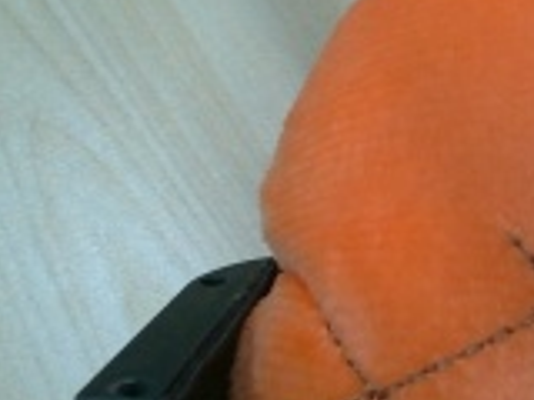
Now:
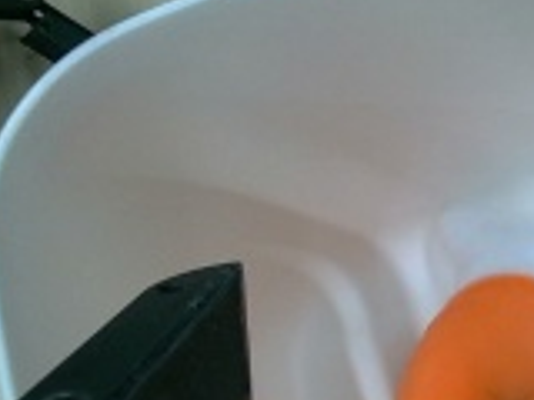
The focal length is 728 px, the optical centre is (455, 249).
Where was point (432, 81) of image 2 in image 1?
out of view
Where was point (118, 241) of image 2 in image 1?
out of view
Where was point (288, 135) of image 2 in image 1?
out of view
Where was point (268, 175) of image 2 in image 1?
out of view
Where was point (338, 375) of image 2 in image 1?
out of view
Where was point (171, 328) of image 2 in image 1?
on the gripper
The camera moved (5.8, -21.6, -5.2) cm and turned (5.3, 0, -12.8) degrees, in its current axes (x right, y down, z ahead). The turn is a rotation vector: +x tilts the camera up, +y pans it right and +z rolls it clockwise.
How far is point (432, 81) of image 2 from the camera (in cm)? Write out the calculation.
Match in image 1: out of view, so can't triangulate
Estimated depth ≈ 18.1 cm
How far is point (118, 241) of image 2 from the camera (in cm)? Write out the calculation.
Match in image 1: out of view, so can't triangulate
Estimated depth ≈ 14.7 cm
